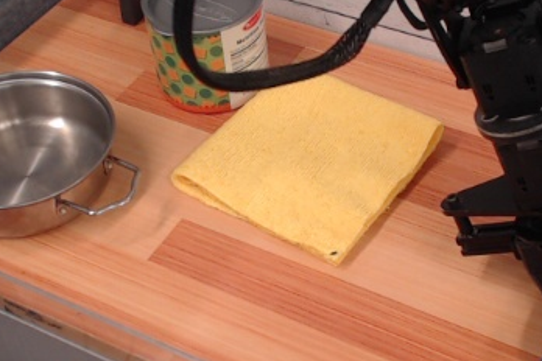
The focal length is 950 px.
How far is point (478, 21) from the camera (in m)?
0.363
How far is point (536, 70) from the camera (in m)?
0.347
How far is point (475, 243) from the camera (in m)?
0.420
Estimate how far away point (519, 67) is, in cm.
34.8
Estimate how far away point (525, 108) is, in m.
0.358
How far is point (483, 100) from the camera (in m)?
0.361
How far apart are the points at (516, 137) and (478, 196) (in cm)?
5.8
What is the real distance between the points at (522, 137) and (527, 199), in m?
0.039
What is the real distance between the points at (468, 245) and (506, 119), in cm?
7.9
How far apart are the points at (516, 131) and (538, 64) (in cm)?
2.6
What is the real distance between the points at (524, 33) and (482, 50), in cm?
1.6
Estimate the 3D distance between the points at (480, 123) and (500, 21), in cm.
4.0
